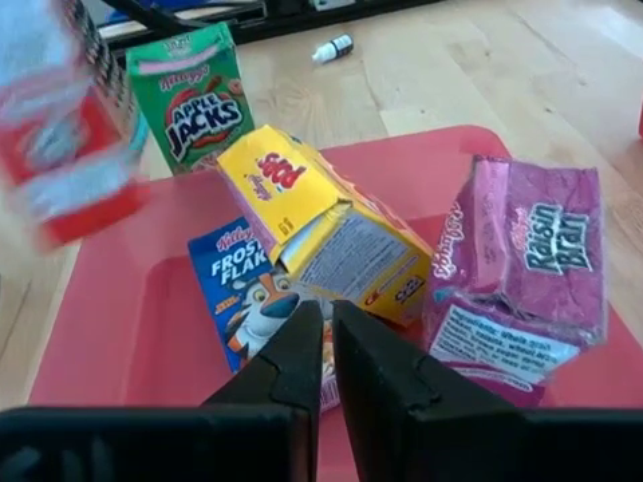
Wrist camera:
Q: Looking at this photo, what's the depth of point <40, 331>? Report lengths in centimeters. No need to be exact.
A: I'd estimate 29 centimeters.
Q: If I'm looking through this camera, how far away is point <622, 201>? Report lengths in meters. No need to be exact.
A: I'd estimate 0.31 meters.
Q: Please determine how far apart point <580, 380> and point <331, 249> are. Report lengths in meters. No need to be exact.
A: Estimated: 0.15 meters.
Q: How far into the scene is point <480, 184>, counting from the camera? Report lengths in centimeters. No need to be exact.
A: 16 centimeters from the camera.
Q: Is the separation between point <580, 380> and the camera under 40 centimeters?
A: Yes.
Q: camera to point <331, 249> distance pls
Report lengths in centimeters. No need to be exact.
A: It's about 17 centimeters away.
